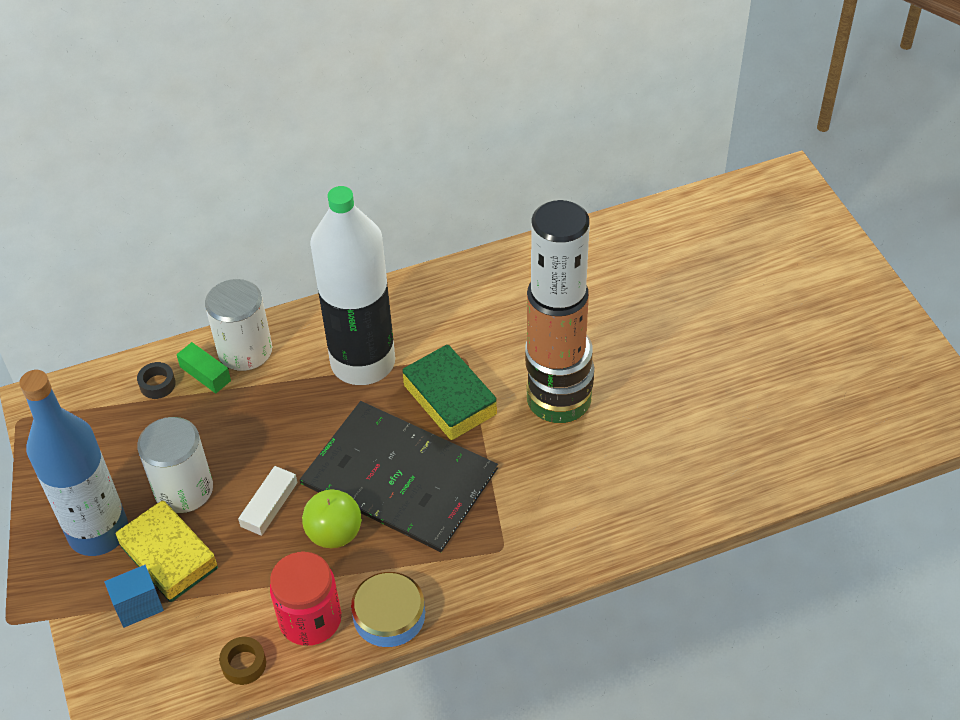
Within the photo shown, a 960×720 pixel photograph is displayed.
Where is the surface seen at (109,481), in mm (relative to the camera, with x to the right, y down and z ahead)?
(-438, 144, 1707)

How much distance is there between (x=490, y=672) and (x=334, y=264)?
41.32 inches

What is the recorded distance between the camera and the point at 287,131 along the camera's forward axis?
207.6 cm

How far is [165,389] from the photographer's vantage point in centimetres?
190.6

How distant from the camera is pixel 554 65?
2.171 meters

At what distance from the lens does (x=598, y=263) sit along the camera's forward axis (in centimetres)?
204.7

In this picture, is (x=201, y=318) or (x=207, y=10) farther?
(x=201, y=318)

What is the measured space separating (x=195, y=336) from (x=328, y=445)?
0.903 ft

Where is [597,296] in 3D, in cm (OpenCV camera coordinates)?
(16.3, -8.8, 200.8)

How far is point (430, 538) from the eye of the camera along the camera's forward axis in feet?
5.768

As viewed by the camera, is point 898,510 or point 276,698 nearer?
point 276,698

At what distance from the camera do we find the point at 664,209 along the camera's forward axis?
2.110 metres

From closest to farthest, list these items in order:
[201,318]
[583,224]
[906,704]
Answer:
1. [583,224]
2. [201,318]
3. [906,704]

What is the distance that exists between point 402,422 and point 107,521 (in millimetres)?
389

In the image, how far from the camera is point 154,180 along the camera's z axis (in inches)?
80.83

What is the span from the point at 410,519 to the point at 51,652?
109.5cm

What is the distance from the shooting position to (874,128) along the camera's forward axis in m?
3.373
